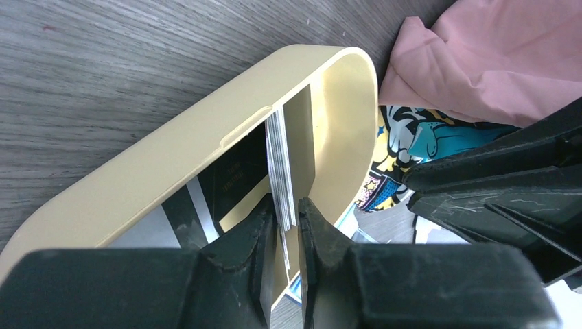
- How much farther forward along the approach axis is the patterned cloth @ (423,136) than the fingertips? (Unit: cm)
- 11.3 cm
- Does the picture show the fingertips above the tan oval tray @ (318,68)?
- no
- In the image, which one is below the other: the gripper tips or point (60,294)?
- point (60,294)
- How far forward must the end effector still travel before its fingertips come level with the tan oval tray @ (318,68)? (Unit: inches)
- 1.1 in
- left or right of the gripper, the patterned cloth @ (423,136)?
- right
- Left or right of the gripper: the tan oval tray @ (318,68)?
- right
